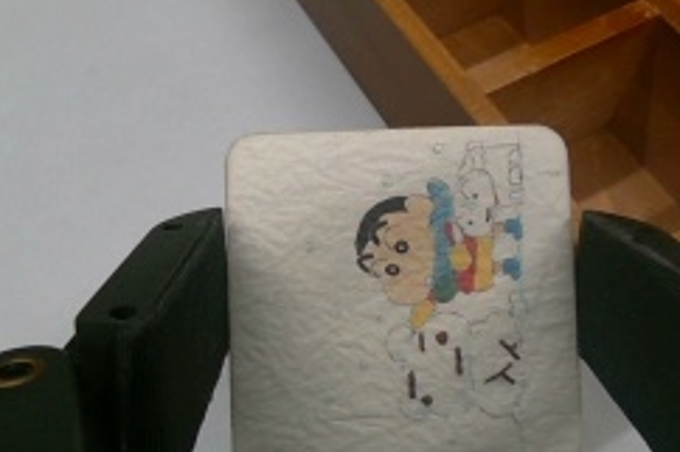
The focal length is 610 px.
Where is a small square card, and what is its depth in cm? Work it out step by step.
Location: (406, 335)
Endpoints: (231, 309), (571, 296)
Size in the image = √((571 - 231)² + (309 - 296)²) = 340 px
Physical size ≈ 5.2 cm
Depth = focal length × physical size / size in the image = 610 × 5.2 / 340 = 9.3 cm
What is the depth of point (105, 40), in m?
0.241
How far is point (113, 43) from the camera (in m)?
0.240
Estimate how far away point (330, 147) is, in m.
0.094
